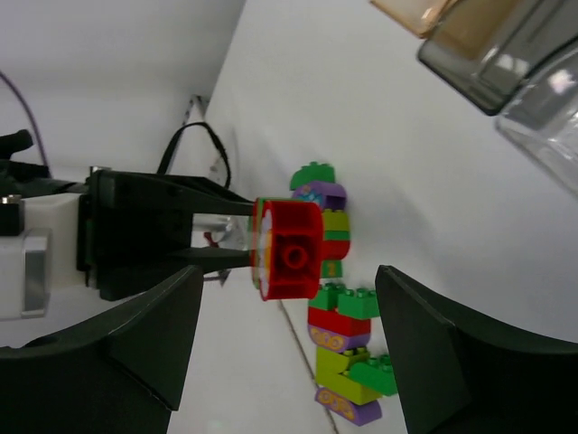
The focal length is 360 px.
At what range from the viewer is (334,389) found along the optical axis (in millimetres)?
344

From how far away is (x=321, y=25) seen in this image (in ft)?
1.45

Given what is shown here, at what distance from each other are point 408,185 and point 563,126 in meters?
0.12

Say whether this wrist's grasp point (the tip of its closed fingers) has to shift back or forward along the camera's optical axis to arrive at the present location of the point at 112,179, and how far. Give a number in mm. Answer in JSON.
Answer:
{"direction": "forward", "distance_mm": 60}

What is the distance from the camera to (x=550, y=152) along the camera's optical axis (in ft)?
0.77

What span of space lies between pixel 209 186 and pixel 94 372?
0.24 meters

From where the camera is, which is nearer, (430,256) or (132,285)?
(132,285)

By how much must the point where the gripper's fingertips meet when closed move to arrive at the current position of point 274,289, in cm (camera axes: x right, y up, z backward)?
(-1.0, -1.9, -6.2)

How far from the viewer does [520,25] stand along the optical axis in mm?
254

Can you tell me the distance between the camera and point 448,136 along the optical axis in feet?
0.97

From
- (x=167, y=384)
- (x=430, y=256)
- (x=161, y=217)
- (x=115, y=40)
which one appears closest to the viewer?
(x=167, y=384)

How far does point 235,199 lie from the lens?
0.29m

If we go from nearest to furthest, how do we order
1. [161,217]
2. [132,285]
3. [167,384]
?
1. [167,384]
2. [132,285]
3. [161,217]

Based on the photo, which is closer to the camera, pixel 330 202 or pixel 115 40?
pixel 330 202

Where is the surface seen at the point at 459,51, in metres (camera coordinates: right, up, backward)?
(0.124, 0.129, -0.267)

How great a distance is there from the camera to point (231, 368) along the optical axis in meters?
0.57

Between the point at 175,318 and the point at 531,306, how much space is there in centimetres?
23.6

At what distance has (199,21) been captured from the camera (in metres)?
0.70

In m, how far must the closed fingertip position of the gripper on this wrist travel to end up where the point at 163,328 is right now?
0.06

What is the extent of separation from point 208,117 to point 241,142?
0.582 feet

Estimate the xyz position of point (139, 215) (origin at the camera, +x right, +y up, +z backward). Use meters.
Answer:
(-0.110, 0.004, -0.248)

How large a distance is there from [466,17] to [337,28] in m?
0.21

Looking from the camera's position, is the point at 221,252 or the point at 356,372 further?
the point at 356,372

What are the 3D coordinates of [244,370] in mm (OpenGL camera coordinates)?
(-78, -227, -539)

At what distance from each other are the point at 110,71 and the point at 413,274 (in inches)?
28.09

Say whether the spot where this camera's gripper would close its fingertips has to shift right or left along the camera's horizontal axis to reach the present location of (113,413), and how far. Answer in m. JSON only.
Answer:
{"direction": "left", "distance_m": 0.036}

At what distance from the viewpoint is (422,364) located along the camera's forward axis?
9.7 cm
